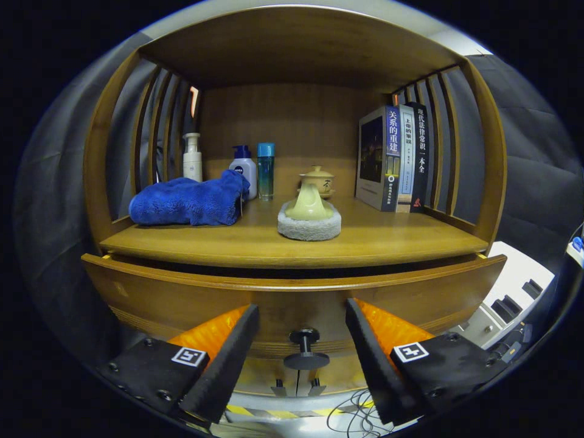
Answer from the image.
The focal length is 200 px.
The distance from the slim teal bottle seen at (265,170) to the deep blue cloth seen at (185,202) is 0.235 metres.
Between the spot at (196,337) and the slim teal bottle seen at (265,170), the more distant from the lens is the slim teal bottle seen at (265,170).
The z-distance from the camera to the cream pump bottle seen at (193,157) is 0.403 metres.
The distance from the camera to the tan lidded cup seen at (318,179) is 0.431 metres.
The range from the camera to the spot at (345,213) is 0.340 metres.
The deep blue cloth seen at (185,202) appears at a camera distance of 0.234 metres.
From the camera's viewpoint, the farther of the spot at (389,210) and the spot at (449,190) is the spot at (389,210).
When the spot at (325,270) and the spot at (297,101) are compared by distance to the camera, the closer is the spot at (325,270).
